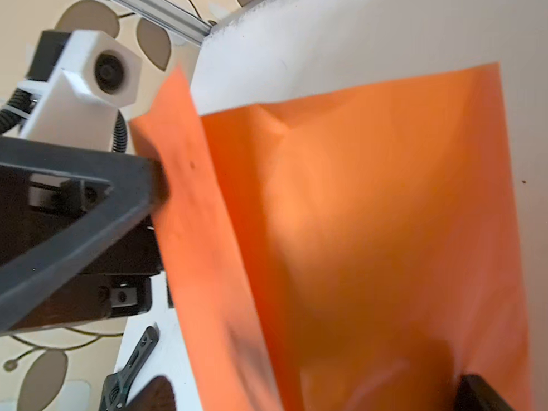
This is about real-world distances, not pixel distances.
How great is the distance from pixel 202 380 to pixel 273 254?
0.297ft

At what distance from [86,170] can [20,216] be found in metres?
0.037

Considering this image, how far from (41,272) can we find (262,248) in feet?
0.297

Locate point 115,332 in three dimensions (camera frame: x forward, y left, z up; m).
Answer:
(0.727, 0.281, -0.212)

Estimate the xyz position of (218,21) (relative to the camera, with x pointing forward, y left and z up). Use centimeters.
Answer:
(68.1, 9.7, 31.6)

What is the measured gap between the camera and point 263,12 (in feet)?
1.606

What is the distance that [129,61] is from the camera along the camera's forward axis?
0.245m

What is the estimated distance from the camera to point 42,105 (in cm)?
21.6

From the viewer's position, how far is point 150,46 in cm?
70.2

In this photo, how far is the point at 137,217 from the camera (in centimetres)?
13.6

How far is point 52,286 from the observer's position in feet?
0.463

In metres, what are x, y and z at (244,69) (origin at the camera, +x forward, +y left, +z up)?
(0.497, 0.036, 0.170)

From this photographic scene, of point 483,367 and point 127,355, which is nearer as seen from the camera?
point 483,367

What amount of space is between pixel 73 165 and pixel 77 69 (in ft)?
0.311

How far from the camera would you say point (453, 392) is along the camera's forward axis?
0.097 meters

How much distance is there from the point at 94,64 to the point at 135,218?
13.1cm

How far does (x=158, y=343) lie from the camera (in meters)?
0.528

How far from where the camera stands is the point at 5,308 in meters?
0.139

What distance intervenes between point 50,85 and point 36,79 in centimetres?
1.8
